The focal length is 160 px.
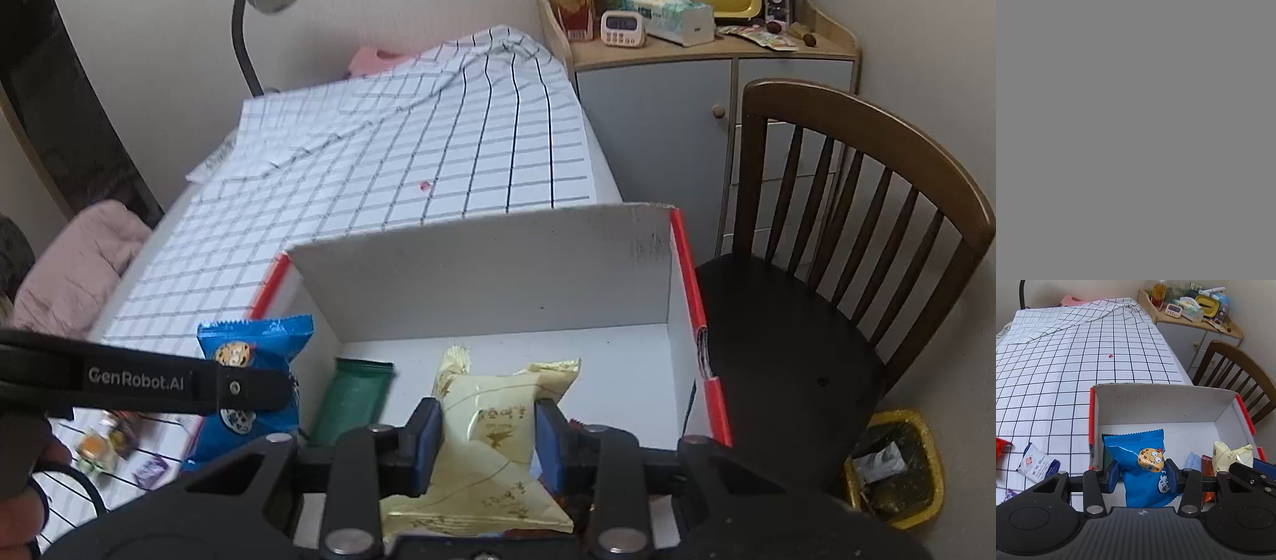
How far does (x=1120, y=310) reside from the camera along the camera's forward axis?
1.983ft

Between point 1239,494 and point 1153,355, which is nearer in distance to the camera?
point 1239,494

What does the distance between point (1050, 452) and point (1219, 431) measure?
0.367 meters

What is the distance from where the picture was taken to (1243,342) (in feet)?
2.498

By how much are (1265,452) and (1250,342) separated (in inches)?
26.45

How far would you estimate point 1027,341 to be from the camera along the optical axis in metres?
0.450

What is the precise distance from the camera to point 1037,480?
0.734 ft

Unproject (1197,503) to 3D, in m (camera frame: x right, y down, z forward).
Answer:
(0.027, 0.036, 0.060)

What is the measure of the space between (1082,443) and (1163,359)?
0.343 meters

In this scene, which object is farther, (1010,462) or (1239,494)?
(1010,462)

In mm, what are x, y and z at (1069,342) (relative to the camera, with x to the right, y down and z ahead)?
(-228, -261, 469)

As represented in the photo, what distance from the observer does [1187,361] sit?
0.860m

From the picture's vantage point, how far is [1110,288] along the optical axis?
26.66 inches

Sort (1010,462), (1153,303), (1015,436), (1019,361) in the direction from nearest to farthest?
(1010,462), (1015,436), (1019,361), (1153,303)

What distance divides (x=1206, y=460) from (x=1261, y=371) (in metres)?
0.603

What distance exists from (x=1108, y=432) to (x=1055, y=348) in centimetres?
35.9

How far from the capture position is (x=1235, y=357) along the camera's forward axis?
619 mm

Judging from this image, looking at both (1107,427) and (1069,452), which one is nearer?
(1069,452)

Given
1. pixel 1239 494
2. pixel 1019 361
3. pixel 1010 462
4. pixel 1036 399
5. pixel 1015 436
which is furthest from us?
pixel 1019 361

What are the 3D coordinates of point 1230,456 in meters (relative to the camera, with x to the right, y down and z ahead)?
(0.108, 0.042, 0.158)

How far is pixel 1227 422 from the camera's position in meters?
0.311

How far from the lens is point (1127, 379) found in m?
0.399

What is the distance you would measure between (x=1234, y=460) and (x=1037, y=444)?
329mm
